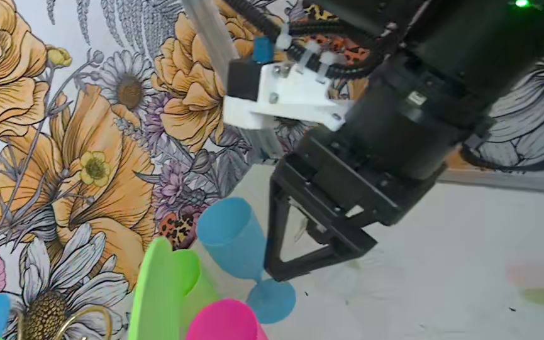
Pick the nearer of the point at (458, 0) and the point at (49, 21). The point at (458, 0).
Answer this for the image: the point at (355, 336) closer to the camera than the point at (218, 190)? Yes.
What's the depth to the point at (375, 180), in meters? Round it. 0.27 m.
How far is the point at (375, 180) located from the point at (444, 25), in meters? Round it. 0.08 m.
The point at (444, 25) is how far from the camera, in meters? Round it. 0.25 m.
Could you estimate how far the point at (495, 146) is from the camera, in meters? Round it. 0.77 m.
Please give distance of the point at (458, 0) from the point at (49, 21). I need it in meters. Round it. 0.57 m.
